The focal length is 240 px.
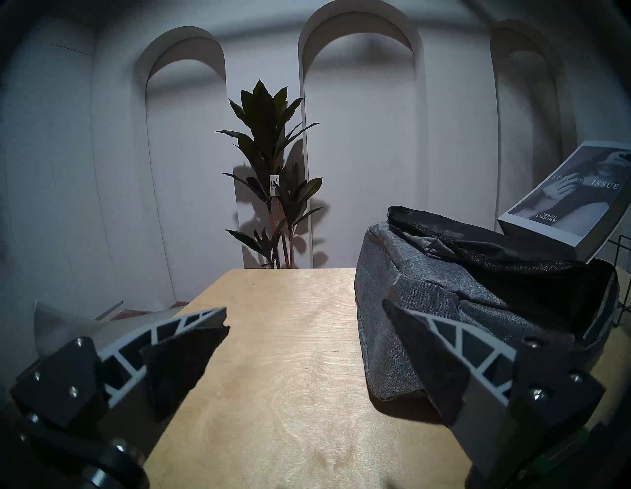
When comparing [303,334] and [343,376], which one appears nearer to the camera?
[343,376]

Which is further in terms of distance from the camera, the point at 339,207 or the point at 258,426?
the point at 339,207

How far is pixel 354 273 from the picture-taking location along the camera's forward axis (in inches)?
24.34

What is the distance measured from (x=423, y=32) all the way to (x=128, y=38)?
7.025 ft

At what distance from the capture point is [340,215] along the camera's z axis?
1801 millimetres

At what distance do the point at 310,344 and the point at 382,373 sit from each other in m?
0.149

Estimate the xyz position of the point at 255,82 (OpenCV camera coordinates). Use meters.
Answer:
(-0.359, -1.029, 1.438)

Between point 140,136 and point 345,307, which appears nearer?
point 345,307

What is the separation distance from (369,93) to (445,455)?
1.879m

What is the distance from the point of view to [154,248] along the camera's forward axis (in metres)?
1.875

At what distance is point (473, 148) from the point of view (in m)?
1.426

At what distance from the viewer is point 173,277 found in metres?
2.064

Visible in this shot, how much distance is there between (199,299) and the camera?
0.527 metres

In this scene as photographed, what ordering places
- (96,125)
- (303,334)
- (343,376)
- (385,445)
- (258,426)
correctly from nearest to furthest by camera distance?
(385,445) < (258,426) < (343,376) < (303,334) < (96,125)

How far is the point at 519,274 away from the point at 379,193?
163.1cm

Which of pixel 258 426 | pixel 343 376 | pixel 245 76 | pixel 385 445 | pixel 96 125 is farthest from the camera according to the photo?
pixel 96 125

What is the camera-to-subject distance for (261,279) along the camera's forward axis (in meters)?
0.615

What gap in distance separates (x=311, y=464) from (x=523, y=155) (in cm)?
228.6

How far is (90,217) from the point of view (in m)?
1.621

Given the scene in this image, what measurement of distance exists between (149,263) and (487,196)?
2588 mm

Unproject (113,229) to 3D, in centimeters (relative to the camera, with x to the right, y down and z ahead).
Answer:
(-162.4, -10.9, 177.2)

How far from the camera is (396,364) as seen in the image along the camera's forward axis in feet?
0.717

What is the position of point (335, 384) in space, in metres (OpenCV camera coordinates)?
(0.030, 0.174, 0.282)
